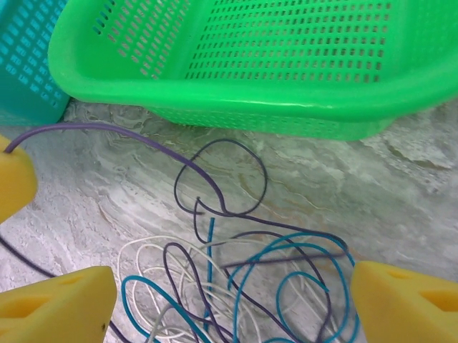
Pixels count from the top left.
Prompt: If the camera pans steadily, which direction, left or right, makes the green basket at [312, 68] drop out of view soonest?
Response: left

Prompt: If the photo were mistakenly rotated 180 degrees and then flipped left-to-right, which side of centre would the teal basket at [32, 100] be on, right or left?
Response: left

